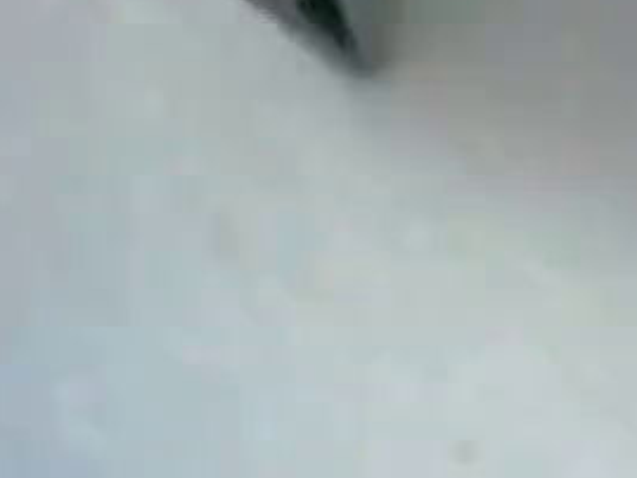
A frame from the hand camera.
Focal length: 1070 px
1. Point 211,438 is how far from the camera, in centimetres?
Its depth is about 14.6 cm.
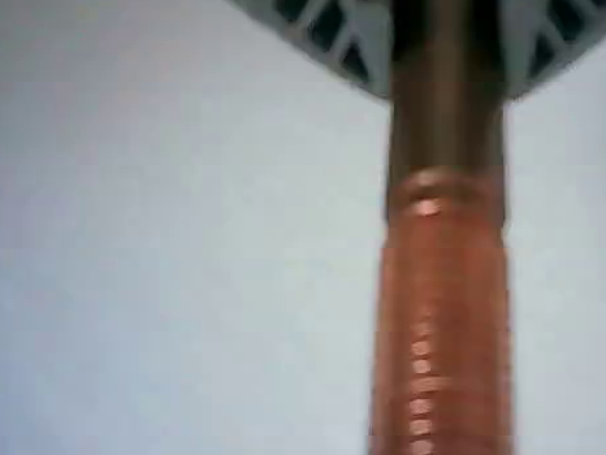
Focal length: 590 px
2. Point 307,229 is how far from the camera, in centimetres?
Its depth is about 20.4 cm.
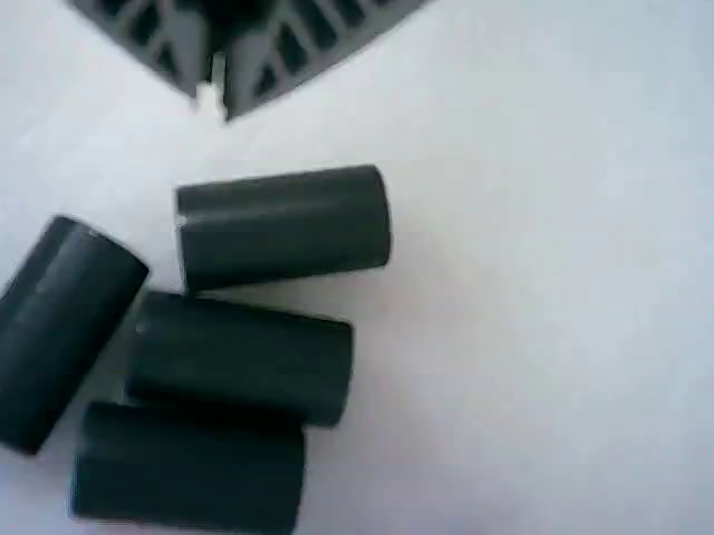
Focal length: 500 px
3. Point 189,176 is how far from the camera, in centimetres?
Its depth is about 20.7 cm.
